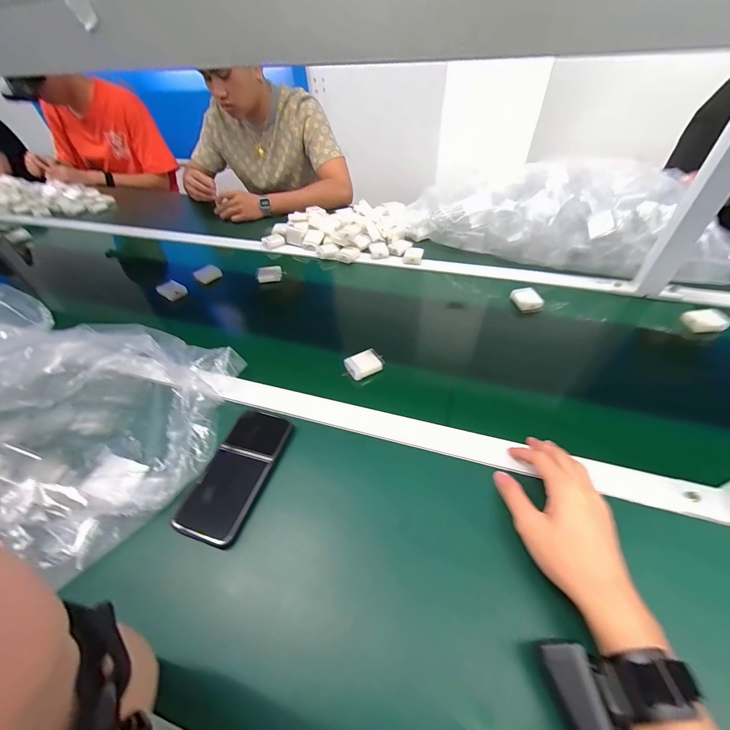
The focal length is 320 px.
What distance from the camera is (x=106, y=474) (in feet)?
1.333

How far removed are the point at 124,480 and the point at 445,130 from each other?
1413 mm

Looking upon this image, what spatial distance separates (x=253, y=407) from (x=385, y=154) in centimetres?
164.0

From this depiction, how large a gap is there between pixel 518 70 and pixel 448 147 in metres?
0.288

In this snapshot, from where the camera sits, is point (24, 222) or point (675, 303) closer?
point (675, 303)

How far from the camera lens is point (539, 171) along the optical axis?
685 millimetres

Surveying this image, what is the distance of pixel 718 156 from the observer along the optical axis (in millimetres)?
476

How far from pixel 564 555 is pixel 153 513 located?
1.397ft

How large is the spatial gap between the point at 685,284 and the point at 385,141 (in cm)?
145.6

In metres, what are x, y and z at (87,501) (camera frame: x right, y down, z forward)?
(-0.314, 0.154, 0.364)

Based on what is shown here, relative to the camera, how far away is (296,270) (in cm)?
130.7

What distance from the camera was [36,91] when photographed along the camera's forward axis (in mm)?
1009

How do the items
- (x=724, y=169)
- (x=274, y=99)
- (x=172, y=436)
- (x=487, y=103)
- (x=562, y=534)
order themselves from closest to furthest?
(x=562, y=534) → (x=172, y=436) → (x=724, y=169) → (x=274, y=99) → (x=487, y=103)

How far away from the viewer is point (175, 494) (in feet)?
1.250

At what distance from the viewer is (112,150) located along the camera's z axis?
1232 millimetres

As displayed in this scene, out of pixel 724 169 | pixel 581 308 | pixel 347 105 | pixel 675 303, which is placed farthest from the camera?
pixel 347 105

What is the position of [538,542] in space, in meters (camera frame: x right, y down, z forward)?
(0.163, 0.166, 0.302)

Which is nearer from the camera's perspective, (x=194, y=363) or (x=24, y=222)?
(x=194, y=363)

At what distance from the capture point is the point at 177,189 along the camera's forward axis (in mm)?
1418

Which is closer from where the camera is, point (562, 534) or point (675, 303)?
point (562, 534)

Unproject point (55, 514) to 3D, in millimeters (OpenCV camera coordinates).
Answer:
(-337, 163, 351)

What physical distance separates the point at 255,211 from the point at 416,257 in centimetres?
52.4

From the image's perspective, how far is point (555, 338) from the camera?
32.61 inches
